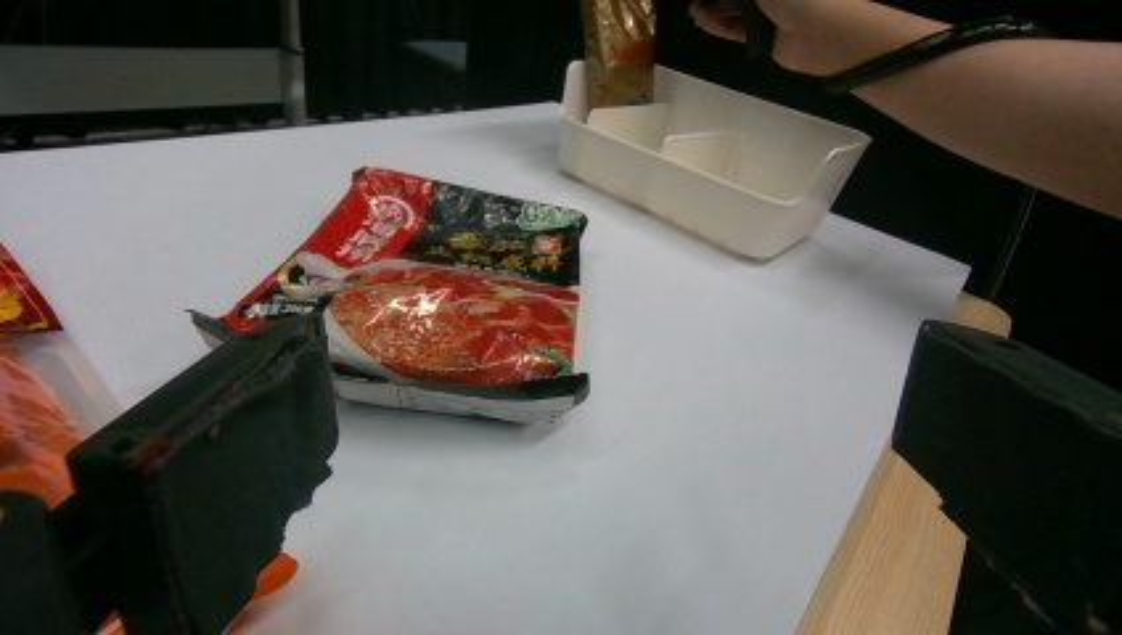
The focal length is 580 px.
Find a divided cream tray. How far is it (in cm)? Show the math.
Location: (726, 162)
Edges: (561, 113), (830, 203)
Size in the image = √((830 − 561)² + (203 − 113)²) = 284 px
Actual size ≈ 23.5 cm
Depth = focal length × actual size ÷ size in the image = 580 × 23.5 ÷ 284 = 48.0 cm
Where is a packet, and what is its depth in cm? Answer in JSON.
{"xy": [612, 30], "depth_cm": 48.7}
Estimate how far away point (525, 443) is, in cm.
23.8
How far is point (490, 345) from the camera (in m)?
0.23
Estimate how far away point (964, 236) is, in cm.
63.9
